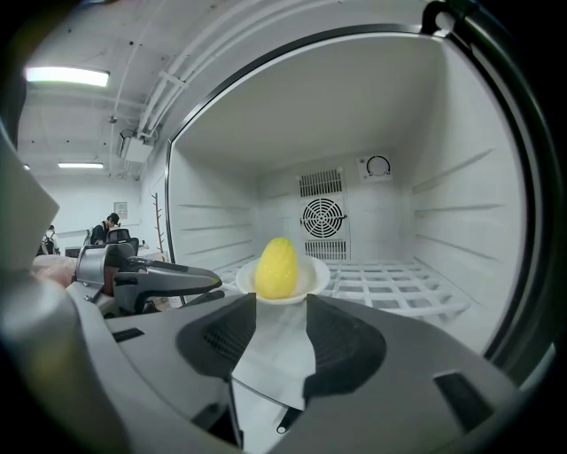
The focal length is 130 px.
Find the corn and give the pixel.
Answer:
[277,268]

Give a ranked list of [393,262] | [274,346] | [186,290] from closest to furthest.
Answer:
[186,290], [393,262], [274,346]

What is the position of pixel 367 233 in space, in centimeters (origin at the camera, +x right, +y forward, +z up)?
(17.0, 23.2, -1.2)

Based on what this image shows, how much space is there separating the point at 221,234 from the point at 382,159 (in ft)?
1.141

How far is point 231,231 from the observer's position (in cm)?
28.0

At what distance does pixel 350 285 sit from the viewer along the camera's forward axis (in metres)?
0.148

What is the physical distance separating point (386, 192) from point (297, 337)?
347 millimetres

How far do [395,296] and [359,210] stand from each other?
0.172 meters

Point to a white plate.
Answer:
[312,277]

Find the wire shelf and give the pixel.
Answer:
(391, 279)

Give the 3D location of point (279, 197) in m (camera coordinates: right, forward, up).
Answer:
(0.001, 0.312, 0.072)

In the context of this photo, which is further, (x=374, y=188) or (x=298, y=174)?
(x=298, y=174)

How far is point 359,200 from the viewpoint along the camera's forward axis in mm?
233

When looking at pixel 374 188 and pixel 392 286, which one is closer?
pixel 392 286

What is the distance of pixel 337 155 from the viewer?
9.47 inches

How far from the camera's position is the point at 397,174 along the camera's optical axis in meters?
0.193

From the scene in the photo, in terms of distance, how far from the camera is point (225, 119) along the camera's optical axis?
0.143 meters

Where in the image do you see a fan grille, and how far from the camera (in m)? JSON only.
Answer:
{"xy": [322, 216], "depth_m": 0.269}

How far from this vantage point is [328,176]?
25.6 cm

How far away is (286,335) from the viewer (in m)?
0.251

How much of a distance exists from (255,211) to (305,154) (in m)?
0.182
